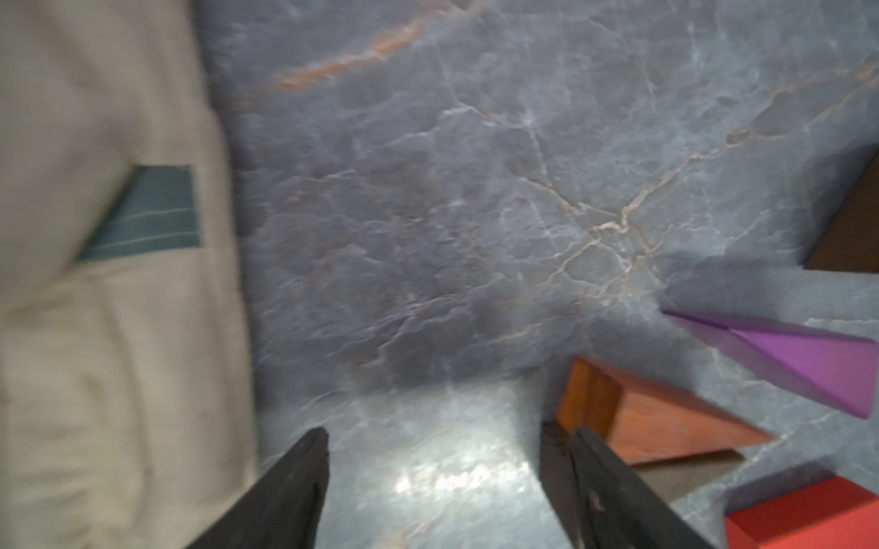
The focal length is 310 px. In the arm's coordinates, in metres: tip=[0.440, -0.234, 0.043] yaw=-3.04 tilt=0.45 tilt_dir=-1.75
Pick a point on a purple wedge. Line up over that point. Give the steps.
Purple wedge: at (800, 362)
Going straight down, the gripper lands at: (435, 406)
Gap right in the image ≈ 0.118 m
Gap up in the image ≈ 0.021 m
Image right, in the arm's axes = (cos(yaw), sin(yaw)) = (cos(-3.04), sin(-3.04)) = (-0.995, -0.101)
Image up, in the arm's axes = (-sin(yaw), cos(yaw)) = (0.101, -0.995)
Move = gap right × image right + gap up × image up = 0.118 × (-0.995, -0.101) + 0.021 × (0.101, -0.995) = (-0.115, -0.033) m
New position = tip + move = (0.440, -0.234) + (-0.115, -0.033) = (0.325, -0.267) m
Length of the move = √((-0.115)² + (-0.033)²) = 0.120 m
Lined up before moving (within 0.02 m)? 0.120 ≥ 0.02, so no
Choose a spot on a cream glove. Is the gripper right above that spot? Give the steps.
Cream glove: at (94, 284)
Going straight down, the gripper lands at: (435, 406)
Gap right in the image ≈ -0.103 m
Gap up in the image ≈ 0.048 m
Image right, in the arm's axes = (cos(yaw), sin(yaw)) = (cos(-3.04), sin(-3.04)) = (-0.995, -0.101)
Image up, in the arm's axes = (-sin(yaw), cos(yaw)) = (0.101, -0.995)
Move = gap right × image right + gap up × image up = -0.103 × (-0.995, -0.101) + 0.048 × (0.101, -0.995) = (0.107, -0.037) m
New position = tip + move = (0.440, -0.234) + (0.107, -0.037) = (0.547, -0.271) m
Length of the move = √(0.107² + (-0.037)²) = 0.113 m
Lined up (within 0.02 m)? 0.113 ≥ 0.02, so no
